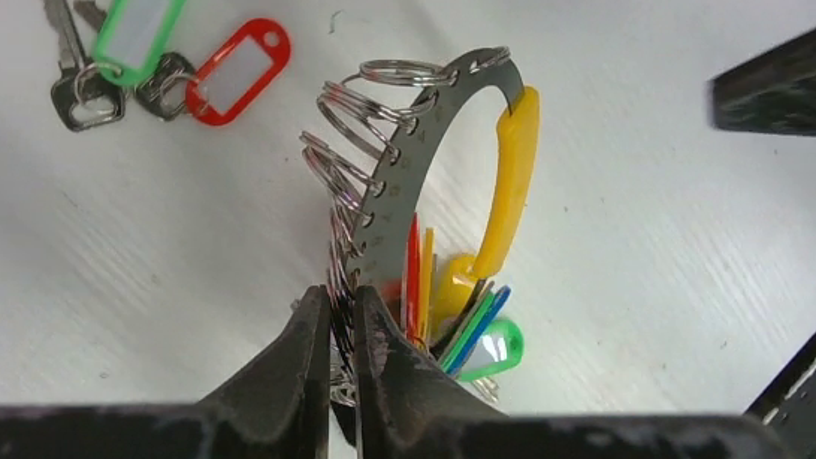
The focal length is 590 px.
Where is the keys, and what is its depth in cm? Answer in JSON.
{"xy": [81, 90], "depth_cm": 21.1}
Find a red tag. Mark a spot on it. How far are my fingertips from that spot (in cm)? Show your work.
Where the fingertips would meet: pixel (342, 298), depth ≈ 14.9 cm
Red tag: pixel (239, 72), depth ≈ 22.5 cm
Forward = object depth − fingertip depth = 22.5 − 14.9 = 7.6 cm
Right of the fingertips ≈ -4.1 cm
Down from the fingertips ≈ -7.7 cm
Total distance = √(forward² + right² + down²) = √(7.6² + (-4.1)² + (-7.7)²) = 11.6 cm
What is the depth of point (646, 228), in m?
0.288
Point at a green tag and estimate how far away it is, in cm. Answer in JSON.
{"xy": [136, 15], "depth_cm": 21.1}
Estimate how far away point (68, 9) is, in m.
0.207
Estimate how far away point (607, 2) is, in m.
0.264
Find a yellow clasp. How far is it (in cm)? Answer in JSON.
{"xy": [510, 180], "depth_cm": 18.6}
